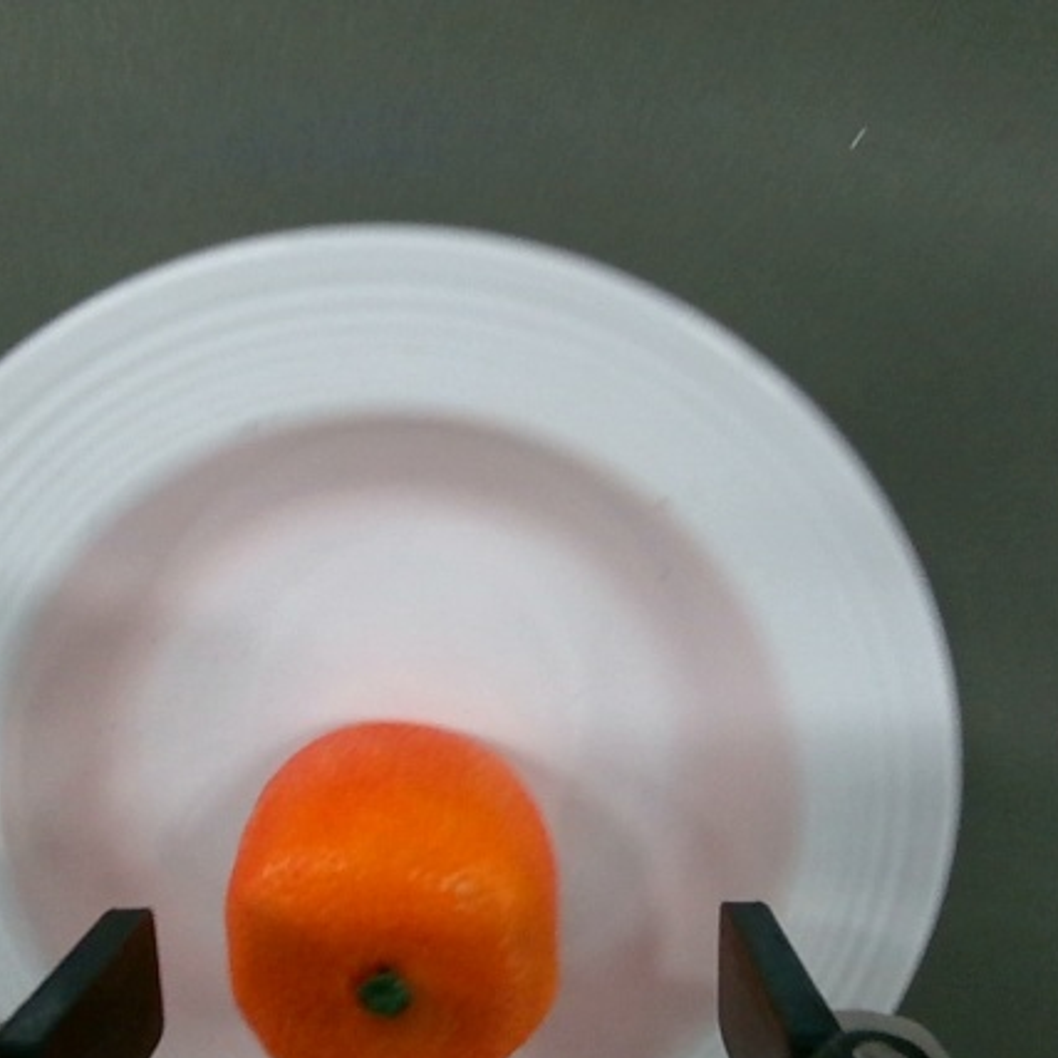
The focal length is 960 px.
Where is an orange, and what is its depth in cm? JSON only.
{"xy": [395, 910], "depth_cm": 15.6}
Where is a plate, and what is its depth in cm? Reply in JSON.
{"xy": [385, 348], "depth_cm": 17.2}
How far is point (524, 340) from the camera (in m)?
0.173
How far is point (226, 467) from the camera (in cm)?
18.2
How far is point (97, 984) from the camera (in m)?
0.128
